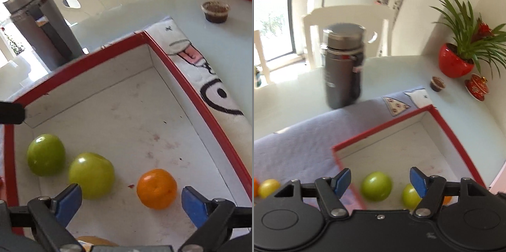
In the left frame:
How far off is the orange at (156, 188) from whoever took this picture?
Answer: 18.8 cm
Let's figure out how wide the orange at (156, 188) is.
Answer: 3.8 cm
